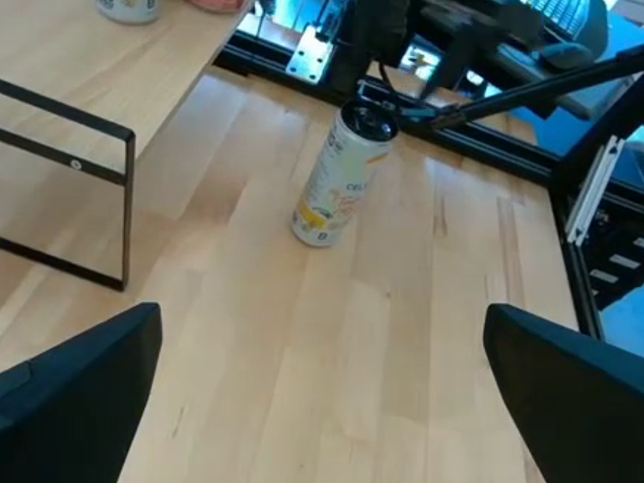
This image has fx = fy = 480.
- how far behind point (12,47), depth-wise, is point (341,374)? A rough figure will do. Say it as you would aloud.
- nine centimetres
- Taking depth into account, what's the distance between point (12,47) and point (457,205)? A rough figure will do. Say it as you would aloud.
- fifty-three centimetres
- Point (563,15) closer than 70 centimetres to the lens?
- nope
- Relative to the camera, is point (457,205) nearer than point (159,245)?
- nope
